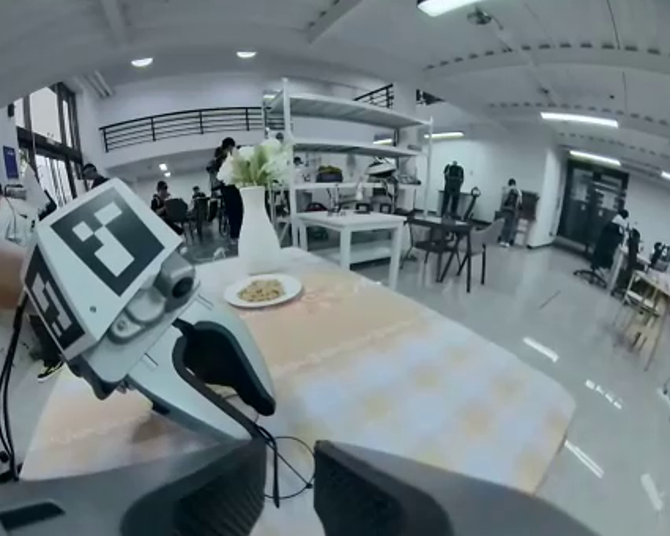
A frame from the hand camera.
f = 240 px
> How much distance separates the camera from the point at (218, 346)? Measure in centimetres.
Around 16.6 cm.
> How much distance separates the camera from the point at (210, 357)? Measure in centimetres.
Around 16.7 cm.
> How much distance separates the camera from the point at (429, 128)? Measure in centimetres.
Around 311.1 cm.
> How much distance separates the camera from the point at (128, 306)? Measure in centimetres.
Around 10.8 cm.
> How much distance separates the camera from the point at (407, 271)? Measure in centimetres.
Around 312.1 cm.
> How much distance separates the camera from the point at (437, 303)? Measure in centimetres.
Around 229.9 cm.
